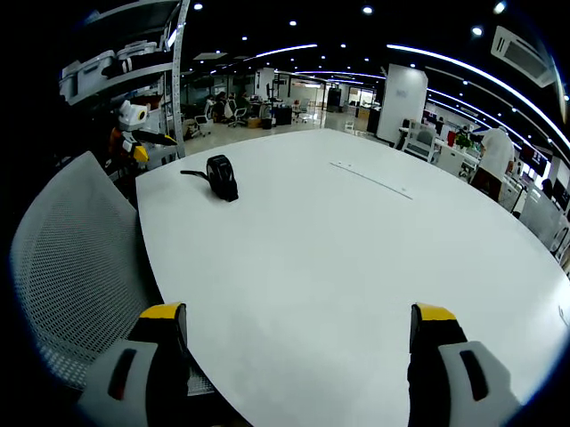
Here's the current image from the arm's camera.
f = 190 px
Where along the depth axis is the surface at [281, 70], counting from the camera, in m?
5.43 meters.

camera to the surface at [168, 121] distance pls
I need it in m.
1.17 meters.

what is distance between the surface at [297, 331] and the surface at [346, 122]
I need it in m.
6.07 meters.

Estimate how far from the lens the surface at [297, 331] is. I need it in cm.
19 centimeters.

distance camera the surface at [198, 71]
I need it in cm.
441 centimeters.

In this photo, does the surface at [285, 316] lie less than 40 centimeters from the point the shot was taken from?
Yes.

